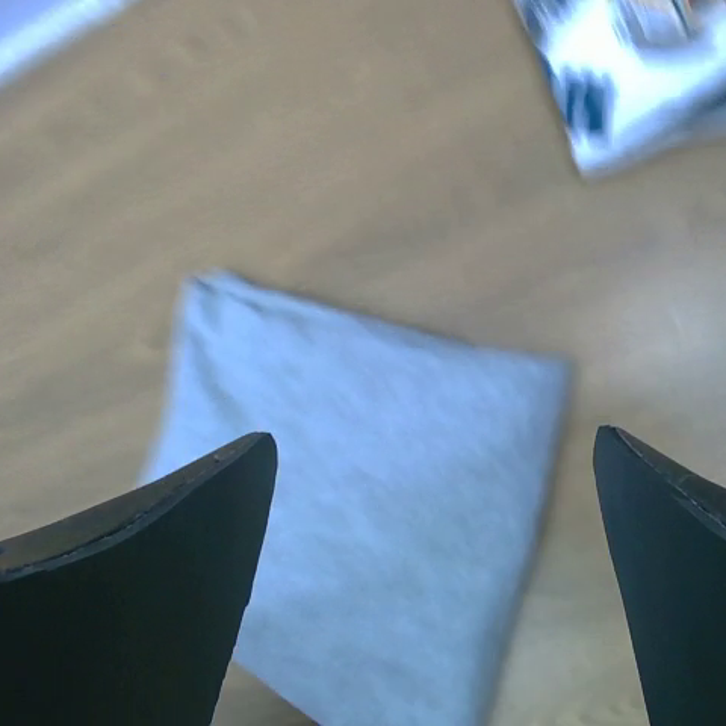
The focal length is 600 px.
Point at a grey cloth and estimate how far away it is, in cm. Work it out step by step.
Position in the image: (418, 437)
Edge pixels: (287, 697), (383, 322)
Size in pixels = sqrt((383 - 287)^2 + (697 - 322)^2) = 387 px
Physical size ≈ 22.7 cm
Depth = focal length * physical size / size in pixels = 600 * 22.7 / 387 = 35.2 cm
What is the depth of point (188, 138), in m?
0.395
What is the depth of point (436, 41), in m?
0.346
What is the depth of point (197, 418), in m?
0.377
